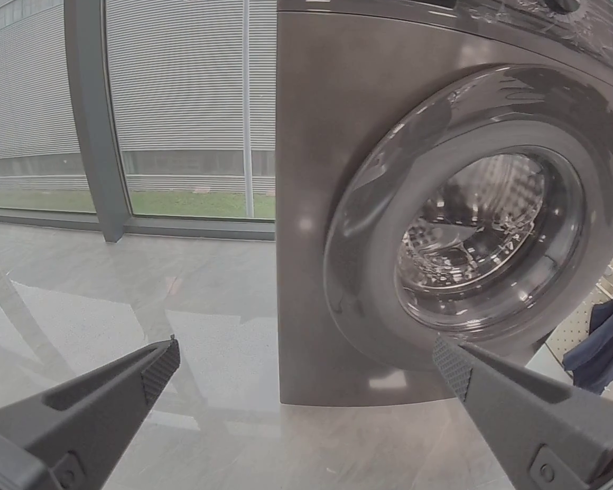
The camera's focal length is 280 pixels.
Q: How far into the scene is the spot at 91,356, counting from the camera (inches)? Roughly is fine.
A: 25 in
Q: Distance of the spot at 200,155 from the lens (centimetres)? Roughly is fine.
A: 102 cm
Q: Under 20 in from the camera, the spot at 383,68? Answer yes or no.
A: yes
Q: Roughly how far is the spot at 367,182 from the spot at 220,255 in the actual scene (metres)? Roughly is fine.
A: 0.91 m
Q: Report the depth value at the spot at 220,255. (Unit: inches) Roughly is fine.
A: 42 in
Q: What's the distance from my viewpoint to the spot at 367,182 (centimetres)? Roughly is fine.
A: 25 cm
